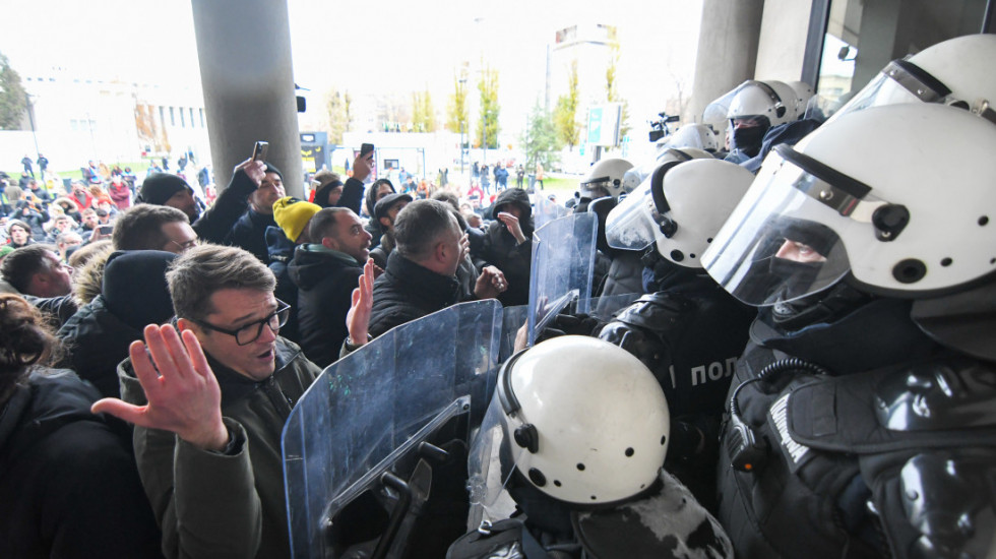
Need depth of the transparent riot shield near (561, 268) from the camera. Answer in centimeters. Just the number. 166.9
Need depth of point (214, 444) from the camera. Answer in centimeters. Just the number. 81.6
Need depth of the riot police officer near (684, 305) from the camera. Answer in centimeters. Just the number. 128.8
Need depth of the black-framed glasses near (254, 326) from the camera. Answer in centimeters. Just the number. 104.8
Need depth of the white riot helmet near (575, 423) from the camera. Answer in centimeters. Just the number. 96.1
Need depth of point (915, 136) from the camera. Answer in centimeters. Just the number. 88.6
